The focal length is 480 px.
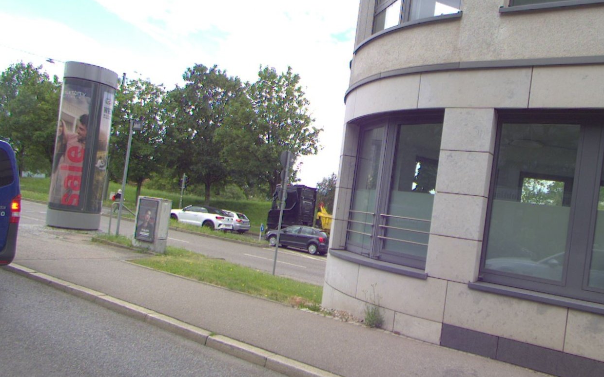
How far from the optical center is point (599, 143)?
4.87 m

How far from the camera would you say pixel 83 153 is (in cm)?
1534

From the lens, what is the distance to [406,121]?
6.51 m

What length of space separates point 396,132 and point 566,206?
2458mm

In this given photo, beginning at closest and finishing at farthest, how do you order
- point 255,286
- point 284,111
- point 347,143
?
point 347,143, point 255,286, point 284,111

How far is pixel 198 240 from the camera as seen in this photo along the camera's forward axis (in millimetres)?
24914

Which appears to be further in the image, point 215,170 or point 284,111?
point 215,170

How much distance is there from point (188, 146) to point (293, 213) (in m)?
15.3

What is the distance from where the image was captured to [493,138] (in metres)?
5.47

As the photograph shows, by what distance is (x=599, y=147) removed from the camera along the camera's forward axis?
4.86 meters

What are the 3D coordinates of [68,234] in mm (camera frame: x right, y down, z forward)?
(-6405, 1246, 14194)

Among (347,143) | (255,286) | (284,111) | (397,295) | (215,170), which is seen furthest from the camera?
(215,170)

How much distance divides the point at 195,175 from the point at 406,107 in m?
36.9

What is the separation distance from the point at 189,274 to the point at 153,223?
8.63 feet

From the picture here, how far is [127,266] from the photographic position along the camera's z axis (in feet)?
29.4

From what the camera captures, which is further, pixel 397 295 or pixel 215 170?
pixel 215 170

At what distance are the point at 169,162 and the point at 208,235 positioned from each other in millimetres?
19019

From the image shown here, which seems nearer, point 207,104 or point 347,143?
point 347,143

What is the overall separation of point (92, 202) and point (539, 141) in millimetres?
12932

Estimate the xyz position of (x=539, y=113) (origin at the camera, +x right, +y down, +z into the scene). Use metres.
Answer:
(2.69, -0.83, 5.23)

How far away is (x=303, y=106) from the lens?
35.8m

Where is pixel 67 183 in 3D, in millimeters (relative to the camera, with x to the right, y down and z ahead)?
(-6868, -113, 15236)

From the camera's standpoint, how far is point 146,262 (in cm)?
972
